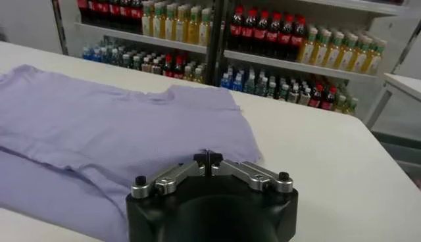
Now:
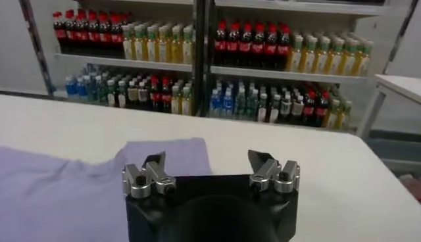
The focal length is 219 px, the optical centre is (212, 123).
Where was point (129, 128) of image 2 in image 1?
[150, 89]
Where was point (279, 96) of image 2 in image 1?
[287, 87]
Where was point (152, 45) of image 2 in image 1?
[170, 23]
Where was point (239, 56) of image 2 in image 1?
[253, 42]
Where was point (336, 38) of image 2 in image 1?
[350, 34]
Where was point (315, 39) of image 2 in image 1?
[329, 33]
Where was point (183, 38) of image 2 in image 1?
[201, 19]
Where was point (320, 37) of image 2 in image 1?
[335, 31]
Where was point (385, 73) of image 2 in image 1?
[394, 73]
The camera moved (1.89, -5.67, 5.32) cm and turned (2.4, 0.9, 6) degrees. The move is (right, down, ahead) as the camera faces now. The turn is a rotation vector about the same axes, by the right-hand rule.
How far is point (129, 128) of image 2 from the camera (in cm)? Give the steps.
Match in image 1: (150, 89)
Lens distortion: small
Corrected for the turn = (150, 89) rotated by (-2.4, -0.9, -6) degrees = (144, 105)
Shift in y = 105 − 128 = -23 px
Pixels from centre = 105 − 123 = -18 px
Depth = (focal length × move down − pixels from centre × move ahead) / shift = (219 × (-5.67) − (-18) × 5.32) / (-23) = (-1241.73 − (-95.76)) / (-23) = -1145.97 / (-23) = 49.8 cm
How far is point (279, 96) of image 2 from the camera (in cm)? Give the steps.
Match in image 1: (287, 87)
Lens distortion: small
Corrected for the turn = (287, 87) rotated by (-2.4, -0.9, -6) degrees = (279, 89)
Shift in y = 89 − 96 = -7 px, too small to triangulate
Estimated depth ≈ 134.3 cm
